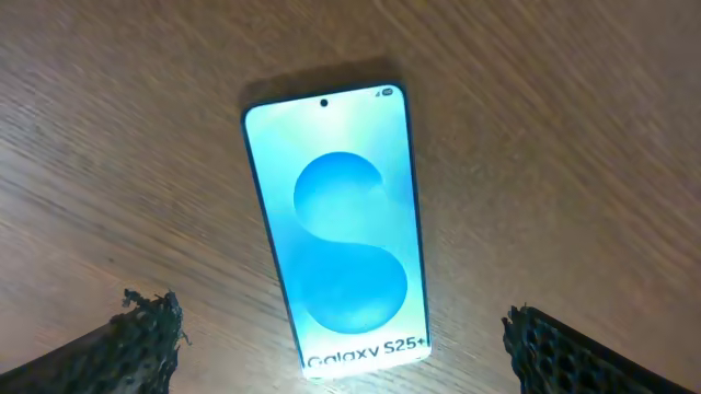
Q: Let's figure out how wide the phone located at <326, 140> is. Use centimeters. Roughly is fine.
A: Approximately 7 centimeters.
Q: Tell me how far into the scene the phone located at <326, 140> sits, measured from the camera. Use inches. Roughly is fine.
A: Somewhere near 6 inches.
